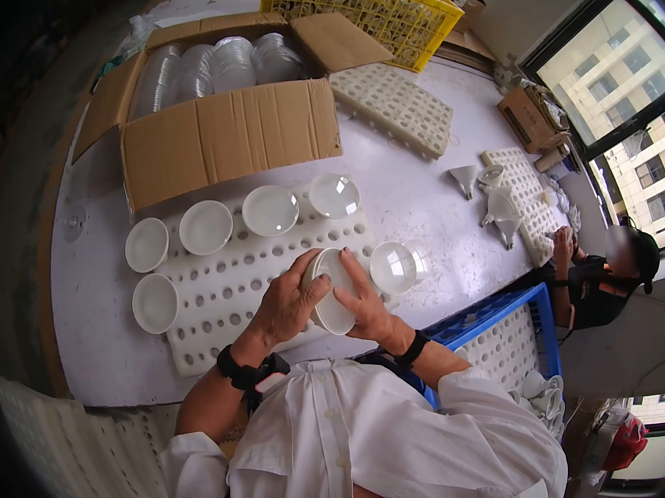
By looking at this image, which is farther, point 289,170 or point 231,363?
point 289,170

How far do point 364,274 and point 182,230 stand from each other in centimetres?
38.1

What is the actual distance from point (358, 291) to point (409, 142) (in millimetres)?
654

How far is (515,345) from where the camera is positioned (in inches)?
26.10

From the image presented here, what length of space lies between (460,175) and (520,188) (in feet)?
1.250

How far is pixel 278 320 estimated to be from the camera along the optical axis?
27.1 centimetres

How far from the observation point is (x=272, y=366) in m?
0.307

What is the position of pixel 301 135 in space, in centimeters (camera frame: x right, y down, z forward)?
(-7.0, -24.4, 50.9)

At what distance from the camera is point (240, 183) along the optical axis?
2.085 feet

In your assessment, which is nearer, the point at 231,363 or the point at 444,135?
the point at 231,363

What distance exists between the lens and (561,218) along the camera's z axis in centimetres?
99.2

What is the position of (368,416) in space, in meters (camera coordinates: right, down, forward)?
(0.039, 0.198, 0.253)

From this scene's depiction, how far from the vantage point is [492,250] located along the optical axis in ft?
2.564

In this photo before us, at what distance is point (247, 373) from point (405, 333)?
0.250 metres

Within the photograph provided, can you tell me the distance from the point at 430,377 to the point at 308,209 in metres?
0.465

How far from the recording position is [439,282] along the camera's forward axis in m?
0.691

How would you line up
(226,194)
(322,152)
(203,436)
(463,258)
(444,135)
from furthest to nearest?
(444,135)
(463,258)
(226,194)
(322,152)
(203,436)

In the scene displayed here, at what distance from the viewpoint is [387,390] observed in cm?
33.0

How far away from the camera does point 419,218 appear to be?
740mm

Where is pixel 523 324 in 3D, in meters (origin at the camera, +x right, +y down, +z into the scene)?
(0.683, 0.279, 0.703)

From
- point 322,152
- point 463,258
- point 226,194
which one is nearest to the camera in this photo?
point 322,152

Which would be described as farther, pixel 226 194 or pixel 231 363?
pixel 226 194

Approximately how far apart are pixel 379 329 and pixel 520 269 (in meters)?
0.781
